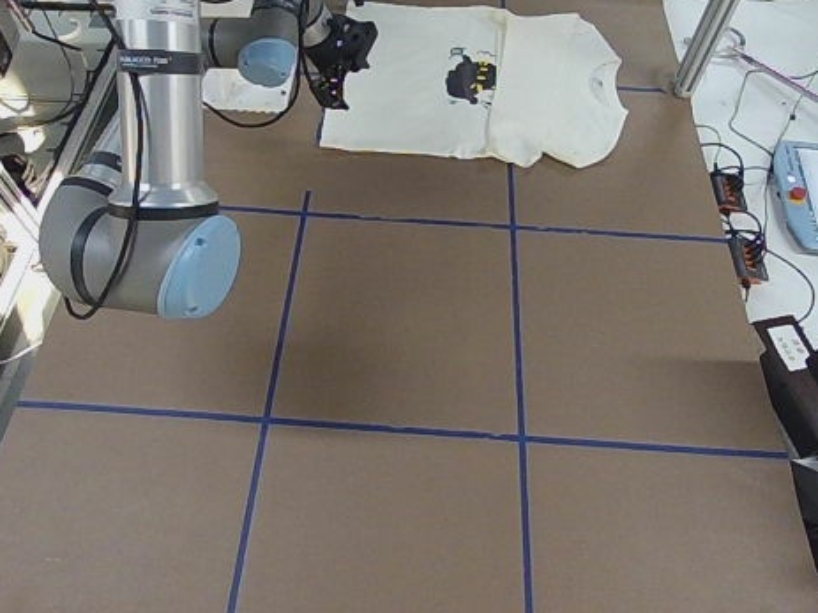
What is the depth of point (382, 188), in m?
1.288
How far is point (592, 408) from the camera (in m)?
1.032
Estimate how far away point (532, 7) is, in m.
1.629
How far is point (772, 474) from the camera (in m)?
0.973
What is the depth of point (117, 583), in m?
0.891
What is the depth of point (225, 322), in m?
1.117
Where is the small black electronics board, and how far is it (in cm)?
(728, 184), 137.7 cm
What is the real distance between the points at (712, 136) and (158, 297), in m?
1.317
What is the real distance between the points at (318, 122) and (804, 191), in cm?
103.5
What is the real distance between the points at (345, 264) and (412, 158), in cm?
28.7
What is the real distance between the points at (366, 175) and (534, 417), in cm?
56.8
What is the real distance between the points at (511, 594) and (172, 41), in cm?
81.4
